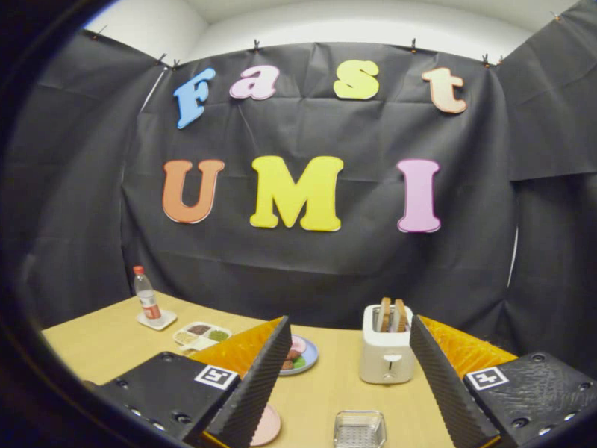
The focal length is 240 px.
- Camera distance of point <374, 116>? Round it. Answer in a sentence.
- The range from the camera to point <374, 116> is 31 in.
- I'd like to know the distance between point <520, 183> and point <424, 219>. Round it. Answer in a sentence.
- The segment joining point <520, 183> and point <424, 219> has a length of 17 in.
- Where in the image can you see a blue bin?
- I'd need a view that shows the blue bin, and this one doesn't.
- Estimate, in the real 3D scene, the distance from point <406, 254> to the white toaster located at <386, 355>. Round it. Answer in a sentence.
- From point <406, 254> to the white toaster located at <386, 355> it is 20 in.
- the divided seasoning tray or point <222, 119> nearer to camera
Answer in a sentence.
- Looking at the divided seasoning tray and point <222, 119>, what sits nearer the lens is the divided seasoning tray.
- Give a pixel on a wooden table, and its distance along the optical axis in inches.
- <326, 388>, 16 in
